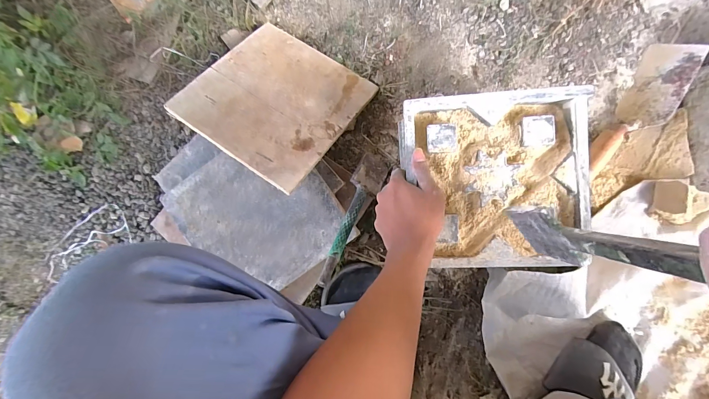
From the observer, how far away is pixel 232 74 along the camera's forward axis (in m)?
0.51

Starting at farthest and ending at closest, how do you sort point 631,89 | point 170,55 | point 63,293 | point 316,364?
point 170,55 > point 631,89 > point 316,364 > point 63,293

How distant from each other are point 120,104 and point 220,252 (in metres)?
0.37

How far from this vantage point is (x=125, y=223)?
600mm

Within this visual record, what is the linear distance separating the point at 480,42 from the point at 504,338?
0.51 metres

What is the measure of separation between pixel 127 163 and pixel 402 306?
608mm

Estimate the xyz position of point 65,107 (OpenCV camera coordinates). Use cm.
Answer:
(-54.0, -17.1, 57.9)

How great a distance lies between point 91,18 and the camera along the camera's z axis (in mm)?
571

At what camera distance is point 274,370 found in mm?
221

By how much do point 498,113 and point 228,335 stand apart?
15.44 inches

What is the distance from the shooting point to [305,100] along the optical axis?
1.697 ft

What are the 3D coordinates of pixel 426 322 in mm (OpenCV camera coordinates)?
(128, 219, 552)

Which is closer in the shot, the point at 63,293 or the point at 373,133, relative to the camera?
the point at 63,293

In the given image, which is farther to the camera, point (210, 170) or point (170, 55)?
point (170, 55)

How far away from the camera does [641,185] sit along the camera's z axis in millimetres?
476

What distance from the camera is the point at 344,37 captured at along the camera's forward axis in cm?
57.0

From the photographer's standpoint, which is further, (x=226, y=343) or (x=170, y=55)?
(x=170, y=55)

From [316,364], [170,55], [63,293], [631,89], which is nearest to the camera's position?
[63,293]

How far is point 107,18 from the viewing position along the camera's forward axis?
58.7 cm

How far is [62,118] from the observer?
0.58m

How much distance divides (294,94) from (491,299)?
45.1cm

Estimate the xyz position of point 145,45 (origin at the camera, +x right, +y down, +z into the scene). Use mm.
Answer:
(-390, -287, 579)

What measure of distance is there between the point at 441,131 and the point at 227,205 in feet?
1.18
